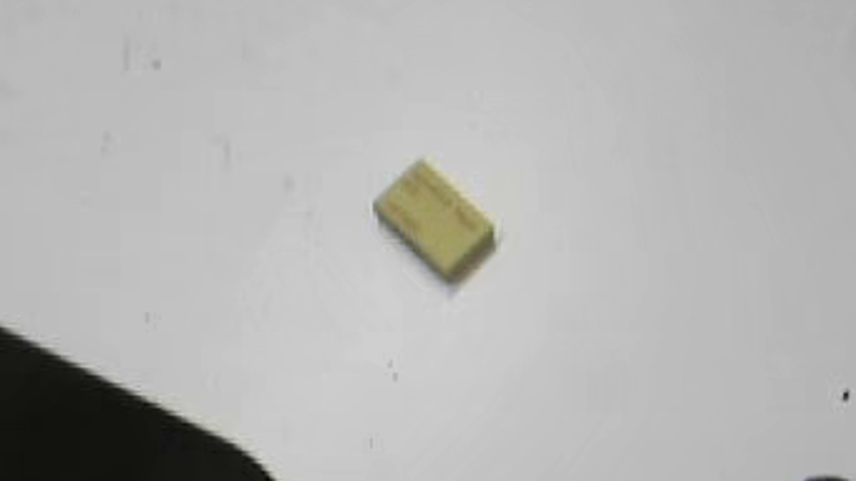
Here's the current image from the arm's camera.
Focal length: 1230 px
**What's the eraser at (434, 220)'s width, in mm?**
23 millimeters

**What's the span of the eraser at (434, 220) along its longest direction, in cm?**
3.6 centimeters

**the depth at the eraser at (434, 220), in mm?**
368 millimeters

